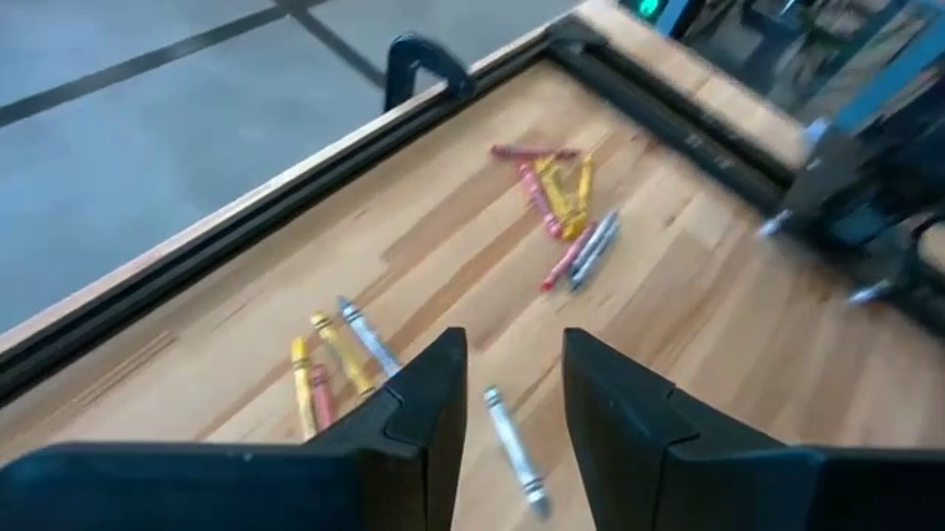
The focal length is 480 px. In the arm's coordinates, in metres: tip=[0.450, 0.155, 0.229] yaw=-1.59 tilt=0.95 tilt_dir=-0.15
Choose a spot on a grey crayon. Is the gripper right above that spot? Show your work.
Grey crayon: at (372, 341)
Spot straight below the gripper: (424, 502)
Offset right in the image ≈ -0.044 m
Offset up in the image ≈ 0.102 m
Image right, in the arm's axes = (cos(yaw), sin(yaw)) = (cos(-1.59), sin(-1.59)) = (-0.019, -1.000)
Image up, in the arm's axes = (-sin(yaw), cos(yaw)) = (1.000, -0.019)
Move = offset right × image right + offset up × image up = -0.044 × (-0.019, -1.000) + 0.102 × (1.000, -0.019) = (0.103, 0.042) m
Goal = tip + move = (0.450, 0.155) + (0.103, 0.042) = (0.553, 0.197) m
Distance to move = √(0.103² + 0.042²) = 0.111 m
Lined up (within 0.02 m)? 0.111 ≥ 0.02, so no
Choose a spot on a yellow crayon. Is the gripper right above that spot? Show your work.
Yellow crayon: at (335, 345)
Spot straight below the gripper: (424, 502)
Offset right in the image ≈ -0.069 m
Offset up in the image ≈ 0.097 m
Image right, in the arm's axes = (cos(yaw), sin(yaw)) = (cos(-1.59), sin(-1.59)) = (-0.019, -1.000)
Image up, in the arm's axes = (-sin(yaw), cos(yaw)) = (1.000, -0.019)
Move = offset right × image right + offset up × image up = -0.069 × (-0.019, -1.000) + 0.097 × (1.000, -0.019) = (0.098, 0.067) m
Goal = tip + move = (0.450, 0.155) + (0.098, 0.067) = (0.548, 0.222) m
Distance to move = √(0.098² + 0.067²) = 0.119 m
Lined up (within 0.02 m)? 0.119 ≥ 0.02, so no
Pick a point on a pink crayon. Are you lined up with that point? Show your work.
Pink crayon: at (579, 244)
Spot straight below the gripper: (424, 502)
Offset right in the image ≈ 0.123 m
Offset up in the image ≈ 0.209 m
Image right, in the arm's axes = (cos(yaw), sin(yaw)) = (cos(-1.59), sin(-1.59)) = (-0.019, -1.000)
Image up, in the arm's axes = (-sin(yaw), cos(yaw)) = (1.000, -0.019)
Move = offset right × image right + offset up × image up = 0.123 × (-0.019, -1.000) + 0.209 × (1.000, -0.019) = (0.207, -0.127) m
Goal = tip + move = (0.450, 0.155) + (0.207, -0.127) = (0.657, 0.028) m
Distance to move = √(0.207² + (-0.127)²) = 0.243 m
Lined up (within 0.02 m)? 0.243 ≥ 0.02, so no
